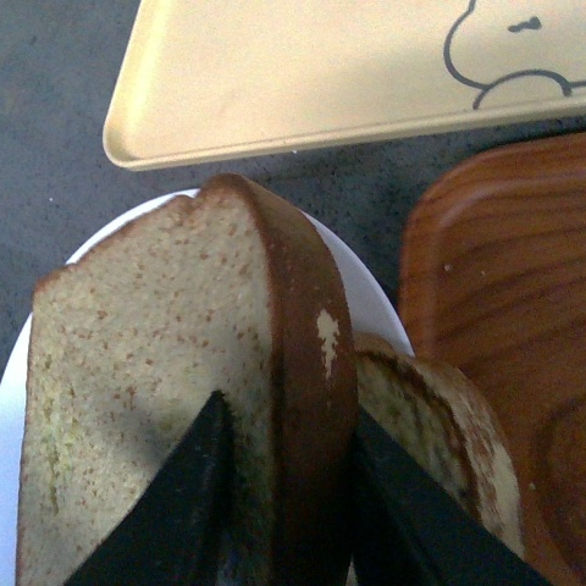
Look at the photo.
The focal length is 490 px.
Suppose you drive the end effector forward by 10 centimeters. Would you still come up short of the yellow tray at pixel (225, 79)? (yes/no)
yes
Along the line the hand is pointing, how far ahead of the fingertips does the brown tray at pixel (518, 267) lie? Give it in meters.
about 0.061 meters
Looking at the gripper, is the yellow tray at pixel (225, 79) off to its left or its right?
left
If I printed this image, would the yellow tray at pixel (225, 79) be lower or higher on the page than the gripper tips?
higher
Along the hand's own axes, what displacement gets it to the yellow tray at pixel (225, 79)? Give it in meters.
left by 0.018 meters, then up by 0.042 meters, then forward by 0.202 meters
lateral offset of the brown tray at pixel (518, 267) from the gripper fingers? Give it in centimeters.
right by 7.9 centimeters
